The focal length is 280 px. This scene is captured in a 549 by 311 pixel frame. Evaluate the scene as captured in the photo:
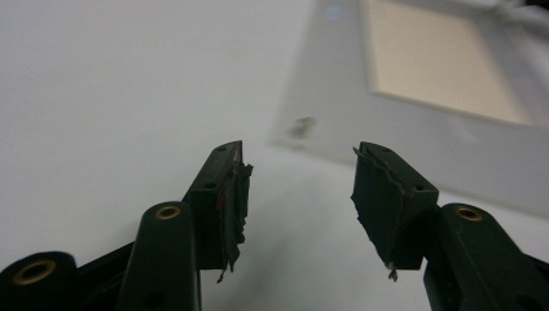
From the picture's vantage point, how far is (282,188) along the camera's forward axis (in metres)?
0.169

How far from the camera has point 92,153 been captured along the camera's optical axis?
0.557 ft

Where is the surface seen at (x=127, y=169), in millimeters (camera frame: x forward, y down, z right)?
(164, 8, -86)

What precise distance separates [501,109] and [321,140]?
192mm

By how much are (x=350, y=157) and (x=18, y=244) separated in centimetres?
18.8

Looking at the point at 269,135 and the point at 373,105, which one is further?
the point at 373,105

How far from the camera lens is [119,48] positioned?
0.228m

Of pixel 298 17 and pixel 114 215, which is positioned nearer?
pixel 114 215

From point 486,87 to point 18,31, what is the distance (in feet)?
1.375

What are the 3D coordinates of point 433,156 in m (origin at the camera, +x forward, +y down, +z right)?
(0.208, 0.000, 0.118)

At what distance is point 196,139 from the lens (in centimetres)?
18.3

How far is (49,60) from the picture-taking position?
0.681 feet

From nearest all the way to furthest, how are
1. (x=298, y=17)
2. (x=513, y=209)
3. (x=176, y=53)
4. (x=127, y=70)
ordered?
(x=513, y=209) < (x=127, y=70) < (x=176, y=53) < (x=298, y=17)

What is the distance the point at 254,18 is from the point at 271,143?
0.166 m

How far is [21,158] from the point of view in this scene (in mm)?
161

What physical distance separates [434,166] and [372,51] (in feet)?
0.476

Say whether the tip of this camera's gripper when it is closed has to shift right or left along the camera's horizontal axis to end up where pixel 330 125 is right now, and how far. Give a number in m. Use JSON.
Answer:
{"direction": "right", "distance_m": 0.033}

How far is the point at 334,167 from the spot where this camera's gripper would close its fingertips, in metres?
0.078

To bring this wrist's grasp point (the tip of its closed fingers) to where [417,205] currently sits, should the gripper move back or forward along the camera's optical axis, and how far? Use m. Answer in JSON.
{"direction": "back", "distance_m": 0.040}

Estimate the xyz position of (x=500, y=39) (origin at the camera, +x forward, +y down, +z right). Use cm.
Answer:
(35.9, -15.0, 29.0)

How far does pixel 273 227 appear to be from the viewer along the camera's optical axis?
15.3 centimetres

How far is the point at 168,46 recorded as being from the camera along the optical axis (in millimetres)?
240

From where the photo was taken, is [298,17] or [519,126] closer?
[519,126]

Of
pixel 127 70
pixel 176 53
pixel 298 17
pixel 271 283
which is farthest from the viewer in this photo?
pixel 298 17

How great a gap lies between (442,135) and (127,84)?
246 mm

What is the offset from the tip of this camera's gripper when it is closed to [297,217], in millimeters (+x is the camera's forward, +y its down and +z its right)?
(46, 27, 3)

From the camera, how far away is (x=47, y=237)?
0.438 ft
